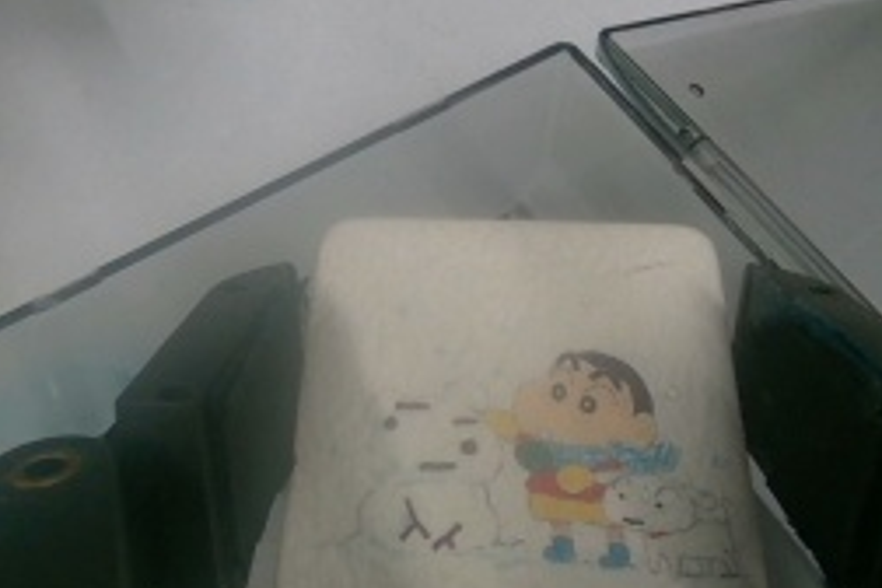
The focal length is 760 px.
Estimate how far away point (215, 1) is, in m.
0.20
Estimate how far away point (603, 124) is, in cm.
18.1
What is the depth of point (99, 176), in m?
0.17
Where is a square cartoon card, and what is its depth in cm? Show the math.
Position in the image: (516, 516)
Edge pixels: (299, 429), (740, 439)
Size in pixels = √((740 − 299)² + (439 − 429)²) = 441 px
Real size ≈ 4.9 cm
Distance = focal length × real size ÷ size in pixels = 760 × 4.9 ÷ 441 = 8.4 cm
